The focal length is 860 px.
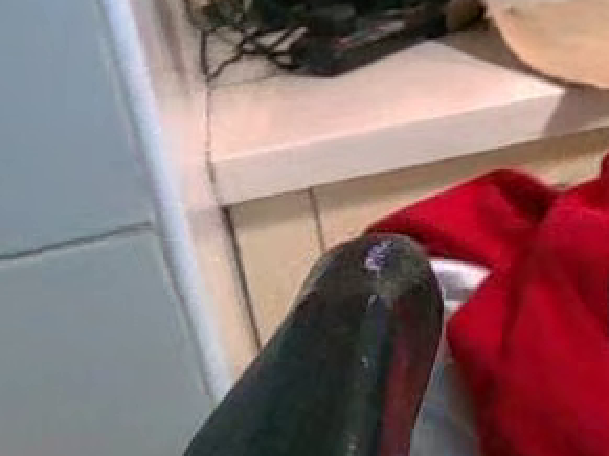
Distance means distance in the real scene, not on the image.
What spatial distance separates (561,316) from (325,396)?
0.232m

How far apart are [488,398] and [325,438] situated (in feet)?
0.712

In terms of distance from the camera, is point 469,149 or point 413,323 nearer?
point 413,323

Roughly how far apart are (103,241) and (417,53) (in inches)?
19.25

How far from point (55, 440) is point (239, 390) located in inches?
13.92

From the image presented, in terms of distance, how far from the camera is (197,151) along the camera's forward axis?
21.58 inches

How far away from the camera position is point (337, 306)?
0.079 meters

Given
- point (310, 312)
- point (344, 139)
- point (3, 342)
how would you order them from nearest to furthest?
point (310, 312), point (3, 342), point (344, 139)

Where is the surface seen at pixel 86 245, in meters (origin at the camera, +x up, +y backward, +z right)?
(-0.007, -0.363, -0.086)

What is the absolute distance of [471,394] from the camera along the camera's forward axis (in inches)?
10.88

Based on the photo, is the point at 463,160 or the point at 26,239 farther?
the point at 463,160

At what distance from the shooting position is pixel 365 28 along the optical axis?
0.799 metres

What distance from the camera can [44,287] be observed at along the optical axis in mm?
368

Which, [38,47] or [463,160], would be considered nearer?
[38,47]

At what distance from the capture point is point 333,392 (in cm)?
6.8

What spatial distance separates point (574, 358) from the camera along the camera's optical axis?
269mm

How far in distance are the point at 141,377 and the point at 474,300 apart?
16.9cm

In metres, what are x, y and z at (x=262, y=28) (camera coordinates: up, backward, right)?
(0.197, -0.852, -0.040)

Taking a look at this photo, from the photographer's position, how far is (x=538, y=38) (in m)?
0.748

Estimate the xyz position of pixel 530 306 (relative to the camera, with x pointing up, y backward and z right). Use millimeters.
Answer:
(-27, -287, 78)

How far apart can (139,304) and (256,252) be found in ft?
0.969

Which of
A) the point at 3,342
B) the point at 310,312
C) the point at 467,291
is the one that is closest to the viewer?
the point at 310,312

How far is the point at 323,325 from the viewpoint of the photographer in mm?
76
